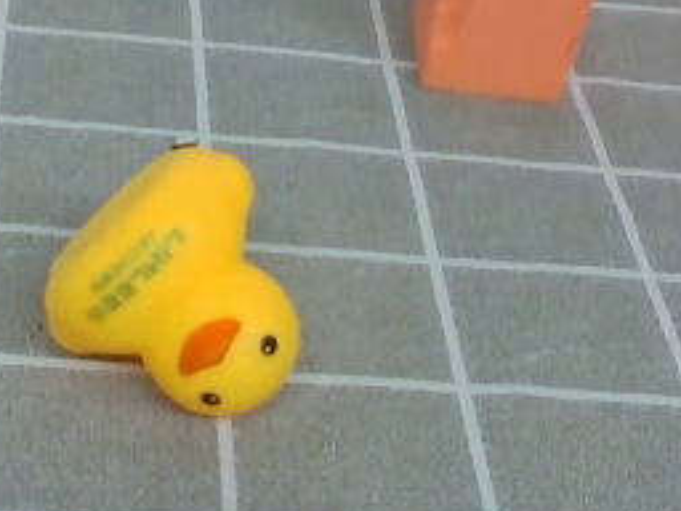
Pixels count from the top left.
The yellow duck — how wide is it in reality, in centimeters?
4.5
